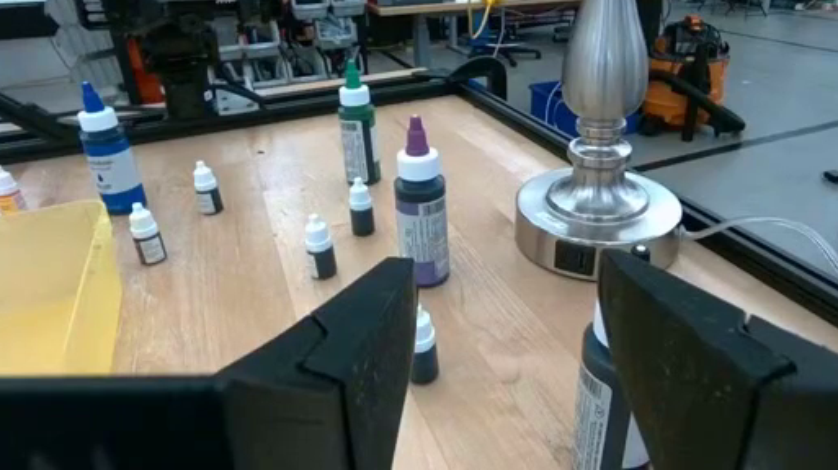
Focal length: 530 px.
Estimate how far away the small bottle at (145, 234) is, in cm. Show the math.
Actual span ≈ 4.9 cm
Endpoints: (135, 202), (155, 263)
Span in the image = √((155 − 135)² + (263 − 202)²) = 64 px
Distance = focal length × actual span ÷ span in the image = 530 × 4.9 ÷ 64 = 40.6 cm
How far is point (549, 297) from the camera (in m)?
0.35
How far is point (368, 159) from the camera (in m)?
0.51
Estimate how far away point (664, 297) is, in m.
0.08
